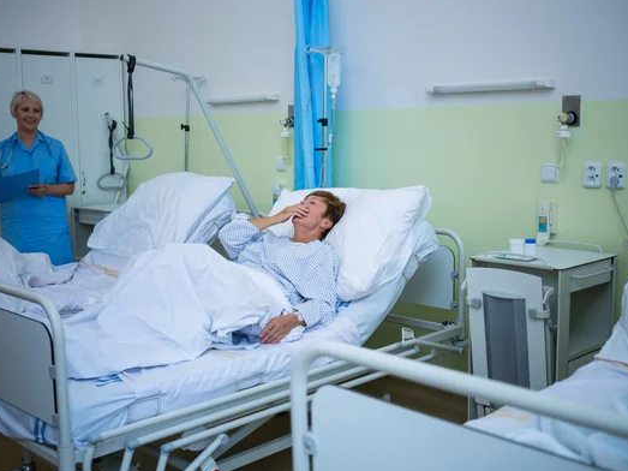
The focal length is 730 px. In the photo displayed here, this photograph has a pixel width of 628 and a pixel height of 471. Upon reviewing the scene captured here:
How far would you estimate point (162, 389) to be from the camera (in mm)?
1999

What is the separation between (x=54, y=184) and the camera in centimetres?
372

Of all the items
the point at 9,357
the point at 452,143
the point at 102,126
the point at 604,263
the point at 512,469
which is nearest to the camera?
the point at 512,469

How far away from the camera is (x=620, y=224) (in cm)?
283

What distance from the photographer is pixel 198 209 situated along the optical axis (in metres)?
3.34

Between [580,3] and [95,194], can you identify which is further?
[95,194]

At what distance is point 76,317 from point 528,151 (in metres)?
1.90

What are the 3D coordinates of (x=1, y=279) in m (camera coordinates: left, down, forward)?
(1.16, 0.16, 2.68)

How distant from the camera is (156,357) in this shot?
6.98 ft

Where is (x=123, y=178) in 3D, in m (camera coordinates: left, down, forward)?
(1.30, -0.39, 4.92)

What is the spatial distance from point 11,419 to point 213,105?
2692 millimetres

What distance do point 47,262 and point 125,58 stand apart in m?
0.98

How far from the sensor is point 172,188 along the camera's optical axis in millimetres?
3560

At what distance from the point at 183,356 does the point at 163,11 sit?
3138 millimetres

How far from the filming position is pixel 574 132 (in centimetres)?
290

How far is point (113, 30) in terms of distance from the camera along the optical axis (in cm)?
509

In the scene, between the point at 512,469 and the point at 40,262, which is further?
the point at 40,262

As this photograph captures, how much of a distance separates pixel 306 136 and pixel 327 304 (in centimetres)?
113

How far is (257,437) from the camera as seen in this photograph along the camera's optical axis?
9.77 ft

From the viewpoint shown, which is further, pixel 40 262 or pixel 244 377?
pixel 40 262

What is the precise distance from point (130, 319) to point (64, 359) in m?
0.39

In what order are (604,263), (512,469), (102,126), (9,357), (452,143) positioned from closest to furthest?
1. (512,469)
2. (9,357)
3. (604,263)
4. (452,143)
5. (102,126)

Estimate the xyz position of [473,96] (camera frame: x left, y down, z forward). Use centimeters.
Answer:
(-70, -61, 318)
